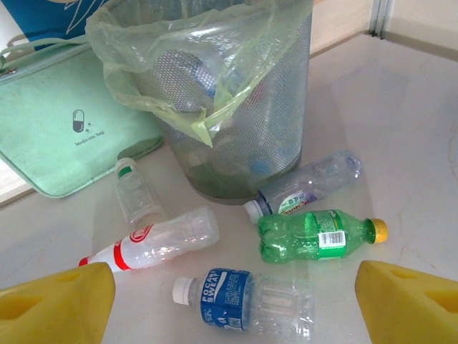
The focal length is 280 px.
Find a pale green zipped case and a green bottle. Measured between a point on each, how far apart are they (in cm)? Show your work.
Pale green zipped case: at (64, 129), depth ~ 46.3 cm
Green bottle: at (318, 235), depth ~ 33.1 cm
Difference across the image ~ 40.5 cm
Depth difference = 46.3 - 33.1 = 13.2 cm
Straight-line distance = sqrt(difference across the image**2 + depth difference**2) = sqrt(40.5**2 + 13.2**2) = 42.6 cm
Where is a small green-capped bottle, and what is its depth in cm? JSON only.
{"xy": [137, 193], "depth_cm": 44.1}
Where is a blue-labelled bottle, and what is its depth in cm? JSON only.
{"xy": [243, 301], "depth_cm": 29.2}
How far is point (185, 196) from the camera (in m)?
0.481
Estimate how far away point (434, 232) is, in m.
0.363
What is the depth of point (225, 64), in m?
0.245
